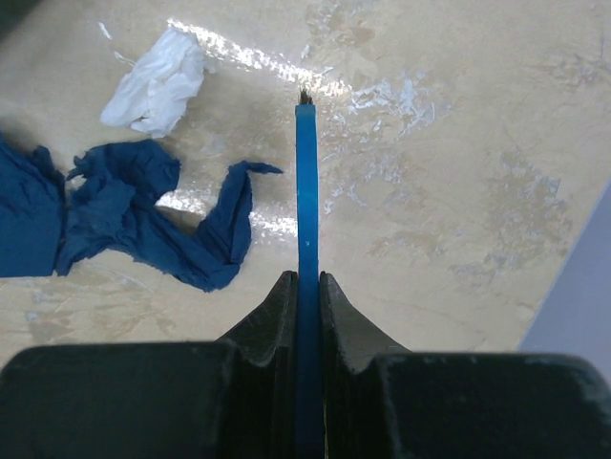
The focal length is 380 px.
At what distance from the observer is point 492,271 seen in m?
0.354

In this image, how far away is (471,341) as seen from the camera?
0.382 meters

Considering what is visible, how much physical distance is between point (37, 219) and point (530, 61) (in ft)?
1.206

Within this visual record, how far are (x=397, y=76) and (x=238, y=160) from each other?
0.420 ft

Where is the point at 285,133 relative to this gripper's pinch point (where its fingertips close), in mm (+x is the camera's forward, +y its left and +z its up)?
(114, 18, 89)

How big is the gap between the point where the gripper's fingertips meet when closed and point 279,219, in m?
0.142

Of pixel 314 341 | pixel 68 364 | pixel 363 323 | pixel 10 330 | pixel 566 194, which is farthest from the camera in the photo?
pixel 566 194

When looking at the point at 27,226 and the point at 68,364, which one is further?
the point at 27,226

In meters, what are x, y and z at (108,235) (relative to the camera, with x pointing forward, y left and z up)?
(0.256, 0.141, 0.000)

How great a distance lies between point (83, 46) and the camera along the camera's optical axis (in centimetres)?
21.8

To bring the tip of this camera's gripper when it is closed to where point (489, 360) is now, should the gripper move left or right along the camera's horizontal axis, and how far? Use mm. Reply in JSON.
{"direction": "right", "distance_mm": 17}

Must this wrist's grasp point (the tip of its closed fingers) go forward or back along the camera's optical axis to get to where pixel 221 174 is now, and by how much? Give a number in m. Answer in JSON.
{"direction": "forward", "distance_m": 0.114}

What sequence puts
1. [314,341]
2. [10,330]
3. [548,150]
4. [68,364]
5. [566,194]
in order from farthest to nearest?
[566,194], [548,150], [10,330], [314,341], [68,364]

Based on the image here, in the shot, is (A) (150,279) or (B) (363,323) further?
(A) (150,279)

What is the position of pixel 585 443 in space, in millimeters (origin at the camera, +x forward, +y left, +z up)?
(29, -21, -16)

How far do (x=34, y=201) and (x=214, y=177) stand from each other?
111 mm

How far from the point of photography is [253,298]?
0.305m

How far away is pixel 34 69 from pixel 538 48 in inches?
13.58

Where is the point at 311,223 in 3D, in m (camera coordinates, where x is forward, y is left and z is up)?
(0.134, 0.001, 0.004)

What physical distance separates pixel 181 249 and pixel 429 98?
0.212 m

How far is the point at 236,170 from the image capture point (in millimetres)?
261

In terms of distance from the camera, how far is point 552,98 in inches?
11.90

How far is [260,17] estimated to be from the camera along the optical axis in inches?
9.21

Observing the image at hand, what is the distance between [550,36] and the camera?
0.927ft

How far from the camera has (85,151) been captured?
23.8 centimetres

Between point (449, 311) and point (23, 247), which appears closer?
point (23, 247)

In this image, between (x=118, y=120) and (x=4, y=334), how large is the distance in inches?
7.22
